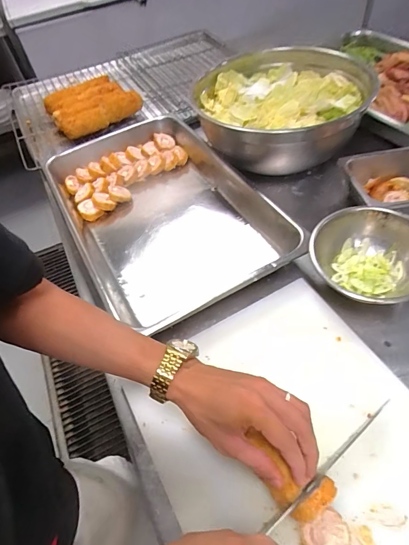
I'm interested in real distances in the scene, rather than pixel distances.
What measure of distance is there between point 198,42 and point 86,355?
4.213 feet

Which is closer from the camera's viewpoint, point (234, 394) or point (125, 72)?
point (234, 394)

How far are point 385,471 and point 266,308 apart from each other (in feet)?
0.808

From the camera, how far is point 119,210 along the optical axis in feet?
2.440

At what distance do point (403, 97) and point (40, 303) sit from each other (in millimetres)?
845

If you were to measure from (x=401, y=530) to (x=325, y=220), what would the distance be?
40.0cm

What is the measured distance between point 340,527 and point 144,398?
0.256m

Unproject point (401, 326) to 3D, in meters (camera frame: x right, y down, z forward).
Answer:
(0.285, 0.078, 0.519)

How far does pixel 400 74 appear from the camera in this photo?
2.745ft

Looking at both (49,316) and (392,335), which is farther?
(392,335)

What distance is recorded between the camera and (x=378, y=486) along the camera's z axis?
1.262 feet

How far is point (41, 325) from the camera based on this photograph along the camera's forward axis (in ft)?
1.225

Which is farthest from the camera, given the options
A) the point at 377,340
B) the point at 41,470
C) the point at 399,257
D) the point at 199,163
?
the point at 199,163

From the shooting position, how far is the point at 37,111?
42.19 inches

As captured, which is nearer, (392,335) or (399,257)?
(392,335)

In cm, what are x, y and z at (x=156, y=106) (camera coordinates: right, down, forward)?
(-13.1, -45.7, 98.9)

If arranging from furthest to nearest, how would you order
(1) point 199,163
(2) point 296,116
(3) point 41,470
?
(1) point 199,163
(2) point 296,116
(3) point 41,470

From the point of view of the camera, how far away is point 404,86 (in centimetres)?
81.2

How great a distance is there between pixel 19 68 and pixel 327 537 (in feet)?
7.592

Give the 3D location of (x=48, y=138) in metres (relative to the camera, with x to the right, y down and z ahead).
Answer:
(-0.417, -0.358, 0.963)

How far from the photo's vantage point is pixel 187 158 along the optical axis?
838mm

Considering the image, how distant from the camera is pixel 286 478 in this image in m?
0.363

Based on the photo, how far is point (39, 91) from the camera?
118.1cm
